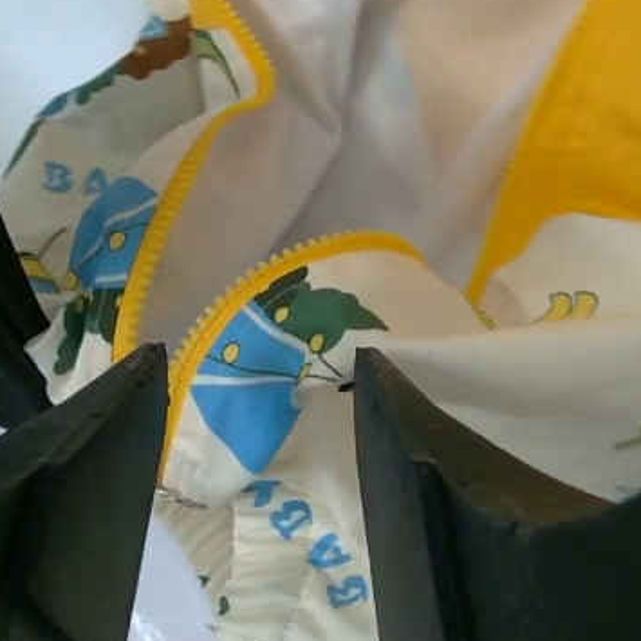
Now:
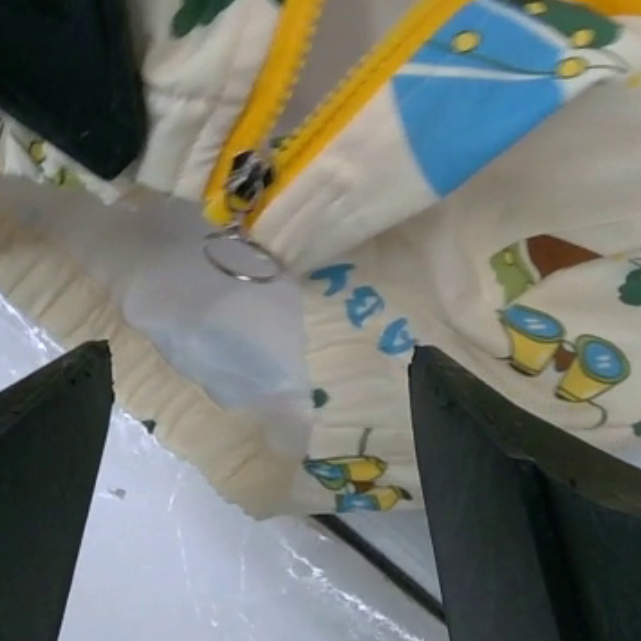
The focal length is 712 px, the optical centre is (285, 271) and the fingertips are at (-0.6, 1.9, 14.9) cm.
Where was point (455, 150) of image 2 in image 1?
[249, 441]
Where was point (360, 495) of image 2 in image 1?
out of view
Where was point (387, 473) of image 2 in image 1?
out of view
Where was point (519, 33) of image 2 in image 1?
[269, 341]
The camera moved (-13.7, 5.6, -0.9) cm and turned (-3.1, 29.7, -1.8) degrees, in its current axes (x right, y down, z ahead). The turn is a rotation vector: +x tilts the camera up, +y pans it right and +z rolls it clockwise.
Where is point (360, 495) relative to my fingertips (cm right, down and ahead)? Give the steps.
Match in image 1: out of view, so can't triangulate
Depth ≈ 20.1 cm
Right of the camera = (x - centre x) * depth / focal length = (360 - 285) * 20.1 / 712 = 2.1 cm
Down from the camera = (y - centre y) * depth / focal length = (495 - 271) * 20.1 / 712 = 6.3 cm
From the fingertips = (right, down, depth) - fingertips = (2.1, 6.3, 20.1) - (-0.6, 1.9, 14.9) = (2.7, 4.4, 5.2) cm
Between the fingers? no
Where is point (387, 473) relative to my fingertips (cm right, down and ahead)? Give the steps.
Match in image 1: out of view, so can't triangulate
Depth ≈ 19.7 cm
Right of the camera = (x - centre x) * depth / focal length = (387 - 285) * 19.7 / 712 = 2.8 cm
Down from the camera = (y - centre y) * depth / focal length = (473 - 271) * 19.7 / 712 = 5.6 cm
From the fingertips = (right, down, depth) - fingertips = (2.8, 5.6, 19.7) - (-0.6, 1.9, 14.9) = (3.4, 3.7, 4.8) cm
Between the fingers? no
